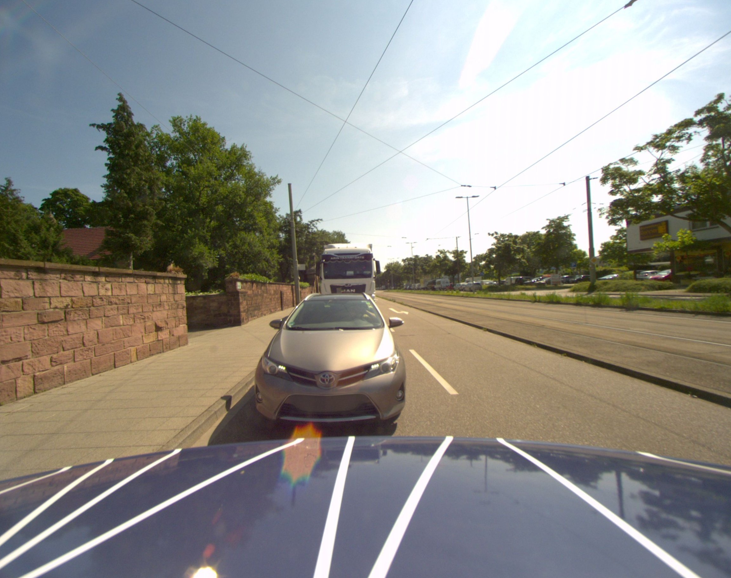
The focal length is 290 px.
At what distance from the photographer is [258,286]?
15319mm

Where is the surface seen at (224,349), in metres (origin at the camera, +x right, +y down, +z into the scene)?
(-3.96, 1.70, 7.87)

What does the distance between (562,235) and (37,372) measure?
161 ft

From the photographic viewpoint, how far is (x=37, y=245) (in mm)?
18467

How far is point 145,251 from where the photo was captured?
14.6m

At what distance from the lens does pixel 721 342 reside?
685cm

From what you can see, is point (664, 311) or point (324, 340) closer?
point (324, 340)

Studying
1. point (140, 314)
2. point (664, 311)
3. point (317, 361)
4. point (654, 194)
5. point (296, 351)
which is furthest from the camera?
point (654, 194)

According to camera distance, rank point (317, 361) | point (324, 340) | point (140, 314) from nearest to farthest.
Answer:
1. point (317, 361)
2. point (324, 340)
3. point (140, 314)

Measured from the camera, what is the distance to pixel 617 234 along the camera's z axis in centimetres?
5174

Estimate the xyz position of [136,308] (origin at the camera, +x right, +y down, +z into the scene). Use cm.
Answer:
(-500, 43, 605)

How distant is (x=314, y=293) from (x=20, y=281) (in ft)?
108

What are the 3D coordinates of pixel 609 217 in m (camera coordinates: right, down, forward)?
(17.78, -5.20, 22.20)

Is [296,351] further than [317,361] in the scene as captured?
Yes

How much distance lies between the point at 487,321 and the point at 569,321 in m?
2.74

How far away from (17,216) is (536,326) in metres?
39.8

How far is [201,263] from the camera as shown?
22.3 meters

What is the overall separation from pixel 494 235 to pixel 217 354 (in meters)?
47.4

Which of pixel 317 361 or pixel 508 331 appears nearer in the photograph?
pixel 317 361

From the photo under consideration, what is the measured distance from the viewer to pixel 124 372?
220 inches

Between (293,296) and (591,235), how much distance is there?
2728cm

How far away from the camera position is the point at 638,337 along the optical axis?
790 cm

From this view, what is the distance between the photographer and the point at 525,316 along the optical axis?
13054 mm
